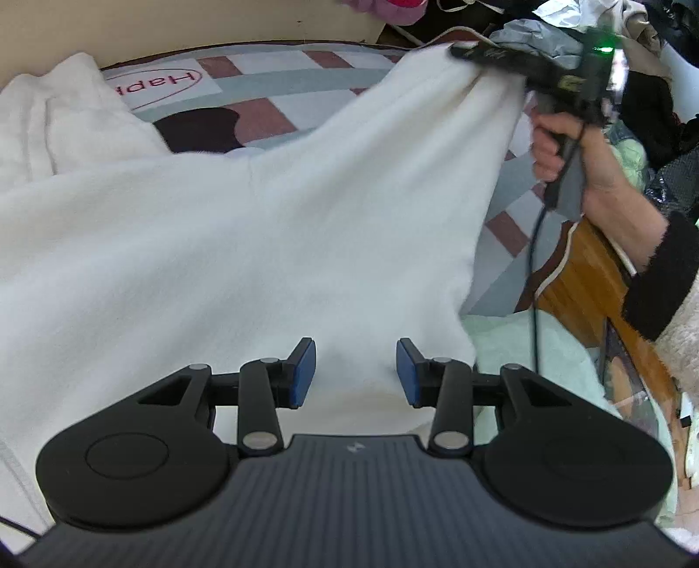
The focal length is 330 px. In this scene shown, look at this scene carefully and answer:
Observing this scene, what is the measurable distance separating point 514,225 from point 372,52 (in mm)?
430

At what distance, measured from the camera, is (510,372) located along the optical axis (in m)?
0.089

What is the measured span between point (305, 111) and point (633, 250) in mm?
369

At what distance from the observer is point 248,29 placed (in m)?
0.361

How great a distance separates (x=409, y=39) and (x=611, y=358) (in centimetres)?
73.2

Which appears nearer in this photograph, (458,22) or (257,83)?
(257,83)

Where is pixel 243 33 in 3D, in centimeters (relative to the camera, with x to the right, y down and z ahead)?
(-16.3, -35.8, 36.5)

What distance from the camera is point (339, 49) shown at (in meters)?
0.487

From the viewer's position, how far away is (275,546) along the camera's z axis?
3.6cm

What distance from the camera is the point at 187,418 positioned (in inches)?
2.53

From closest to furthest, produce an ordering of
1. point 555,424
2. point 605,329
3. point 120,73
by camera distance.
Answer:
1. point 555,424
2. point 120,73
3. point 605,329

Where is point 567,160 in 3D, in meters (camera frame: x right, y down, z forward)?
(0.172, -0.094, 0.211)

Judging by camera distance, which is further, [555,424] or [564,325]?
[564,325]

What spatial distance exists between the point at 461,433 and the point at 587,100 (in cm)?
24.5

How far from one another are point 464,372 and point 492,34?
2.411 feet

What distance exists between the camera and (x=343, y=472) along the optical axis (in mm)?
53

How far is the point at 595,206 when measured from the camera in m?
0.219

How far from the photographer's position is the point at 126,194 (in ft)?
0.600

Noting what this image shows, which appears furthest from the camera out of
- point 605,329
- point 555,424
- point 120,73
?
point 605,329

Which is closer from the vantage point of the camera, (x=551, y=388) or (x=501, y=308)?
(x=551, y=388)

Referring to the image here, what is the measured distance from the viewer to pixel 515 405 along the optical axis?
71 millimetres

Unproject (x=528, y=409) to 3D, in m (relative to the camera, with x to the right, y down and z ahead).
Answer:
(0.043, 0.033, 0.068)

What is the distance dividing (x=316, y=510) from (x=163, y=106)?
0.368 meters
